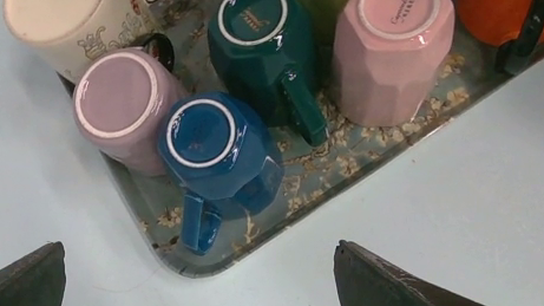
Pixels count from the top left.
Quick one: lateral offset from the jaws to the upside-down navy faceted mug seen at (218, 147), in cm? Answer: 1.1 cm right
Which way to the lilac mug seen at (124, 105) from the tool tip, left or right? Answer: Left
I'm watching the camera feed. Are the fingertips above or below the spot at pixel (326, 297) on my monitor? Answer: Above
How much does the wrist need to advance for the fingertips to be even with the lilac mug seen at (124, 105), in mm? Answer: 199 mm
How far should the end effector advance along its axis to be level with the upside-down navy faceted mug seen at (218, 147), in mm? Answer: 132 mm
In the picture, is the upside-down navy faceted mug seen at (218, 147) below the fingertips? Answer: No
